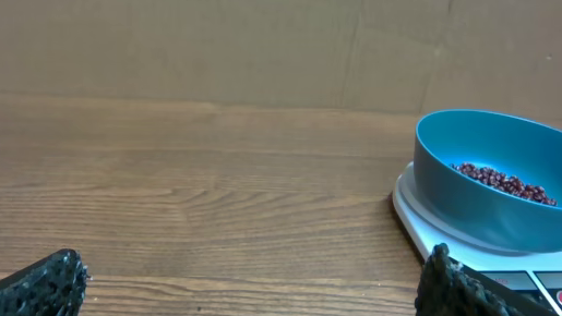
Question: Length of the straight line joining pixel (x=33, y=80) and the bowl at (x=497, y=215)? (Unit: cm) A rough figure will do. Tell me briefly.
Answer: roughly 67 centimeters

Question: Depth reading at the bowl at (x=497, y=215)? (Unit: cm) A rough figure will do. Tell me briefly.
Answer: Roughly 28 centimeters.

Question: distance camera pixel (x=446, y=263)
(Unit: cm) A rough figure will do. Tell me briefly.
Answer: Roughly 9 centimeters from the viewpoint.

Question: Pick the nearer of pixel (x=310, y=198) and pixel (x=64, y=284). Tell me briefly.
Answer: pixel (x=64, y=284)

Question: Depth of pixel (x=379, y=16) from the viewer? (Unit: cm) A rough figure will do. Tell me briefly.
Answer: I'd say 56 centimeters.

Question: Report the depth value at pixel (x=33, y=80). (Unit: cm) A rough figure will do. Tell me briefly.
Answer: About 56 centimeters from the camera.

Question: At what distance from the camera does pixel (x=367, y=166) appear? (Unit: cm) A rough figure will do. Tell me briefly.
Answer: It's 47 centimeters away.

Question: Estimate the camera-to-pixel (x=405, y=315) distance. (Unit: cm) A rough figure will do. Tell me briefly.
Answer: 29 centimeters, roughly.

